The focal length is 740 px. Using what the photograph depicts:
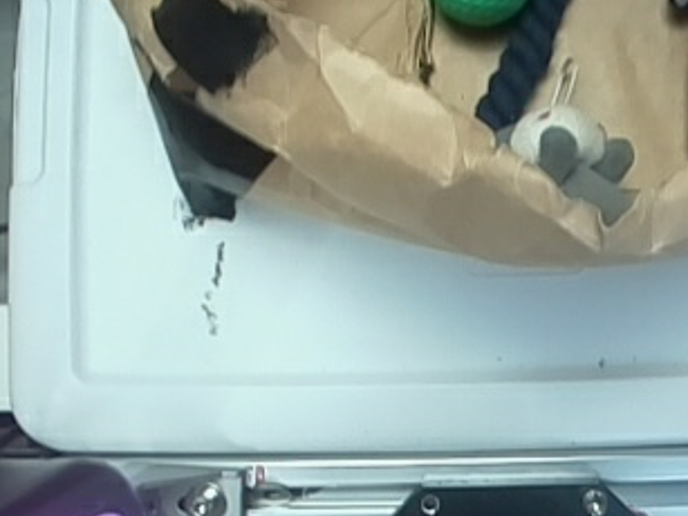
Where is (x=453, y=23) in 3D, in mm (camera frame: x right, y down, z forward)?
(43, -92, 286)

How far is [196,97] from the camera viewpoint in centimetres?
19.5

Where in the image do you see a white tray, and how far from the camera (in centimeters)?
(512,351), 28.1 centimeters

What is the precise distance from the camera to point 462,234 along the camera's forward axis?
184 mm

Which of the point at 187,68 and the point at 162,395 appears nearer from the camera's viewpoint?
the point at 187,68

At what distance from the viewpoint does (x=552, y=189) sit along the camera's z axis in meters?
0.166

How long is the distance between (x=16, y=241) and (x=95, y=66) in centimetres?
7.8

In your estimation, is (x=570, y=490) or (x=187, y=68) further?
(x=570, y=490)

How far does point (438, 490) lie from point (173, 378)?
11.1 cm

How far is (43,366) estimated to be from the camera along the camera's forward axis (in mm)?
300

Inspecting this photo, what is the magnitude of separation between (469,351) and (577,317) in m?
0.043

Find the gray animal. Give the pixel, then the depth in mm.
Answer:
(577, 153), 227 mm

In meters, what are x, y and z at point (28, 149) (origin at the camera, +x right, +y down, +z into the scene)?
(-0.130, -0.045, 0.309)

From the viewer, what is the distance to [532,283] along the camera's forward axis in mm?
282

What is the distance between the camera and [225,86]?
18.5cm

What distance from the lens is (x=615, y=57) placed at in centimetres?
27.9

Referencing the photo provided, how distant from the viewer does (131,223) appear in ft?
0.991

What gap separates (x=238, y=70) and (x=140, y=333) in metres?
0.150

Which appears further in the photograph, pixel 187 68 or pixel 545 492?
pixel 545 492
